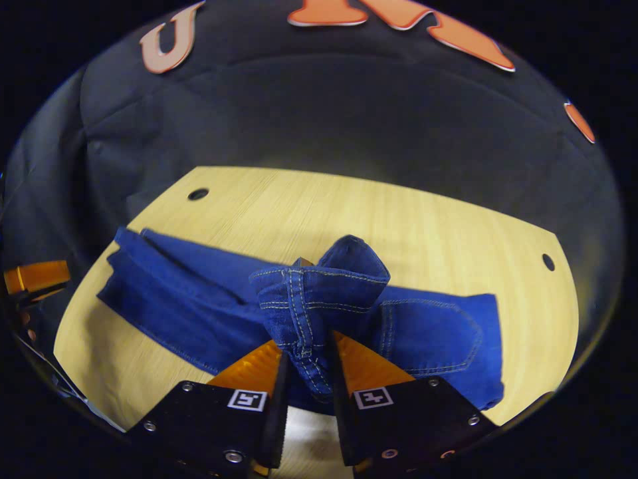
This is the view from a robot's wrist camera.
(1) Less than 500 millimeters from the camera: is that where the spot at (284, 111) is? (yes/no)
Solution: Yes
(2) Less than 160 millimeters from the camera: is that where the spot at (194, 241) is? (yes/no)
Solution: No
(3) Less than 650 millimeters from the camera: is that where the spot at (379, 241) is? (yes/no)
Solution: Yes
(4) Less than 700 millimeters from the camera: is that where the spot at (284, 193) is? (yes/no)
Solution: Yes
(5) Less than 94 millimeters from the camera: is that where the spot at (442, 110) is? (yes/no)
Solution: No
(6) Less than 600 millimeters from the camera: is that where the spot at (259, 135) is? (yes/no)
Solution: Yes
